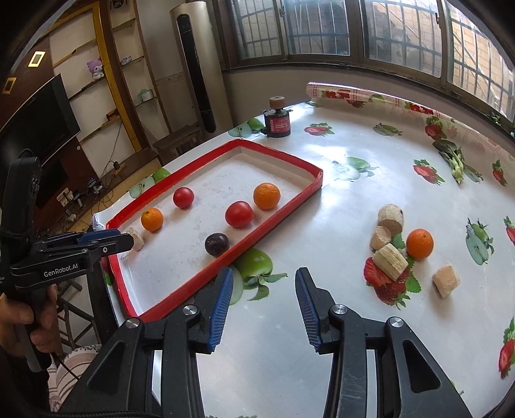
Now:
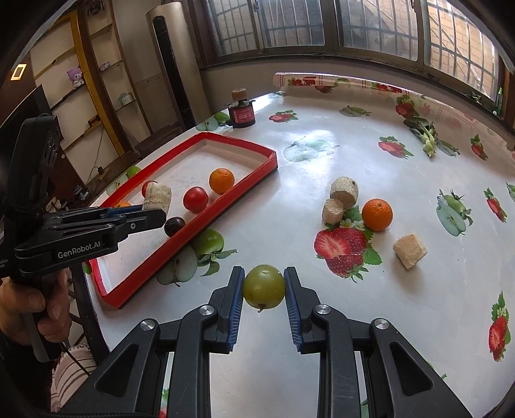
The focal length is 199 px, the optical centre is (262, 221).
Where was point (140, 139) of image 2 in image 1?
[158, 137]
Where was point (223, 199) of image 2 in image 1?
[273, 218]
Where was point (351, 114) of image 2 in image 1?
[384, 132]
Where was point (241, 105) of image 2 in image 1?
[279, 115]
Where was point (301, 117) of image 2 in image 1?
[337, 132]
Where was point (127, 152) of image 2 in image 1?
[144, 149]
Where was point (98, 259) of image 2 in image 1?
[121, 269]
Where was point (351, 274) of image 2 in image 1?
[395, 301]
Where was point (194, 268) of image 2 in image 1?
[240, 290]
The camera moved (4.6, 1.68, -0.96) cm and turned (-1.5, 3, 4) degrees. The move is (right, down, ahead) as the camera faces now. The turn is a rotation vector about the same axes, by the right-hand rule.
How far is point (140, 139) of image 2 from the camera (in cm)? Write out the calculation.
Match in image 1: (158, 137)
Lens distortion: too large to triangulate
Depth by eye: about 169.2 cm
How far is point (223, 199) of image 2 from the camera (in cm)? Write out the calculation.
Match in image 1: (273, 218)
Lens distortion: small
Without the rotation = (273, 218) rotated by (1.5, -3, -4) degrees = (262, 212)
Parallax in x = 262 - 223 = 39 px
Pixels from centre = 262 - 262 = 0 px
Depth = (focal length * move right - pixels from centre * move ahead) / parallax = (199 * 4.6 - 0 * (-0.96)) / 39 = (915.4 - 0) / 39 = 915.4 / 39 = 23.5 cm
